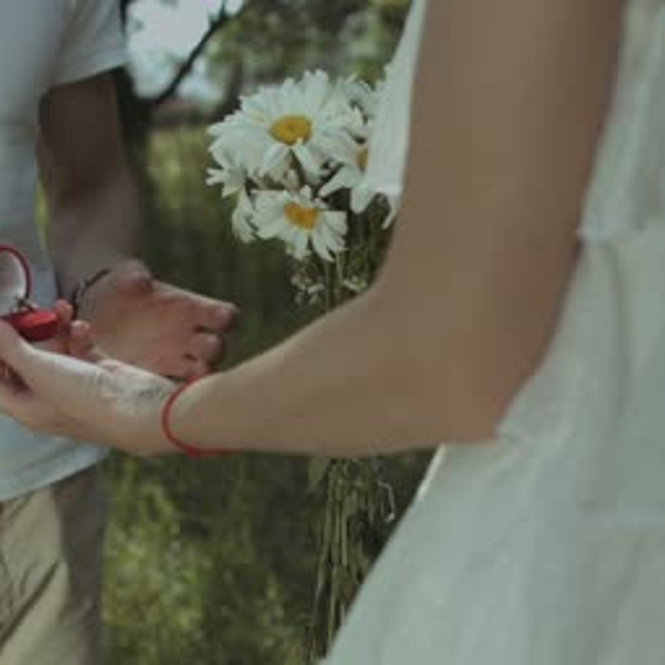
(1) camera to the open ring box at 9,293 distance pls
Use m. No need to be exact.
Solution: 2.11 metres
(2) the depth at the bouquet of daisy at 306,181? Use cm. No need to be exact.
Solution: 219 centimetres
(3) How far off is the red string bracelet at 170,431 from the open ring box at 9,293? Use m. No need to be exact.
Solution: 0.35 metres
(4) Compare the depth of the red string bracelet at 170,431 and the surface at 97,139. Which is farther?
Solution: the surface at 97,139
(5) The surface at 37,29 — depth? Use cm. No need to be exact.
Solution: 215 centimetres
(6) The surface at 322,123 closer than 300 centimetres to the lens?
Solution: yes
